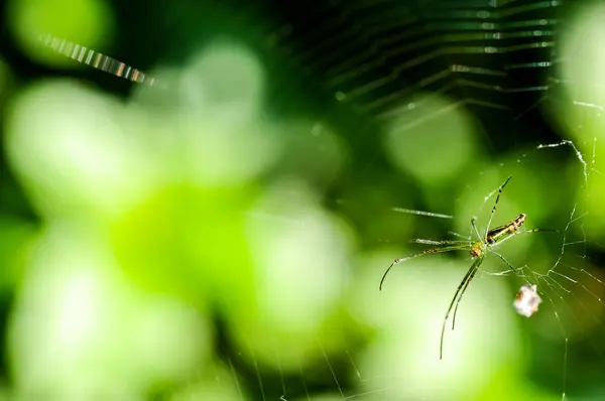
The estimated depth of the spider near (474, 251) from the camera is 305 mm.
